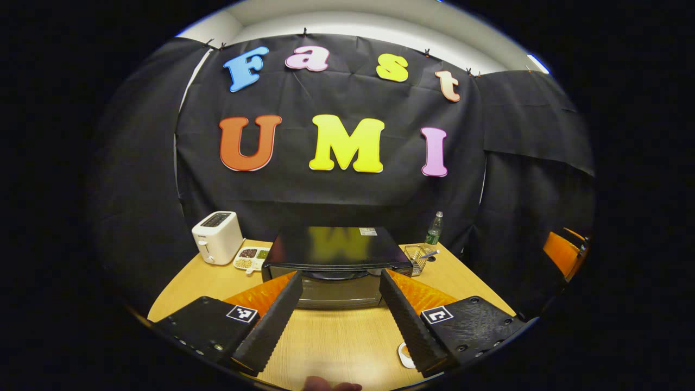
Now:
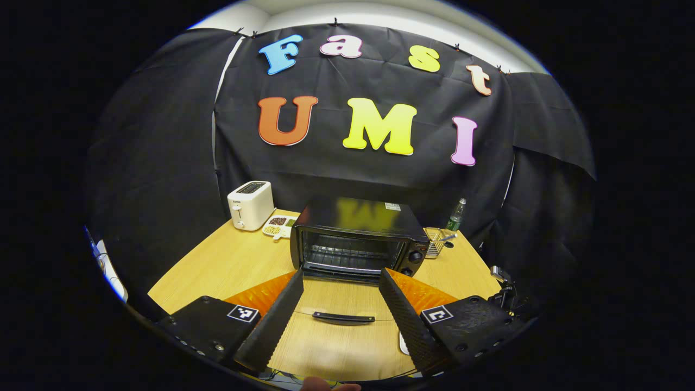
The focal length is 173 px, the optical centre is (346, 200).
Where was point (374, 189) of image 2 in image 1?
[345, 212]
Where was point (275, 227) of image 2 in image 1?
[246, 260]
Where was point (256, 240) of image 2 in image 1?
[228, 275]
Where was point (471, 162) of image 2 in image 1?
[443, 172]
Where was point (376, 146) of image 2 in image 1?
[344, 166]
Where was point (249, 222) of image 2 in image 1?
[218, 256]
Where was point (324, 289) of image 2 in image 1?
[310, 321]
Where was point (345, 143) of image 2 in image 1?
[312, 165]
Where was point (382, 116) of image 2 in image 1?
[349, 133]
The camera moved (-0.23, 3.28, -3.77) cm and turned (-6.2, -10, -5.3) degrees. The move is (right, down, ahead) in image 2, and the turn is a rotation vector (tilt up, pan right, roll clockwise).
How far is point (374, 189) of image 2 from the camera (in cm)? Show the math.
Match in image 1: (345, 212)
Lens distortion: small
With the camera's turn undone = (345, 212) rotated by (6.2, 10, 5.3) degrees = (375, 195)
Parallax in y = 195 - 189 = 6 px, too small to triangulate
Estimated depth ≈ 79.2 cm
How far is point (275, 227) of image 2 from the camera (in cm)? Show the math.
Match in image 1: (246, 260)
Lens distortion: too large to triangulate
Estimated depth ≈ 60.7 cm
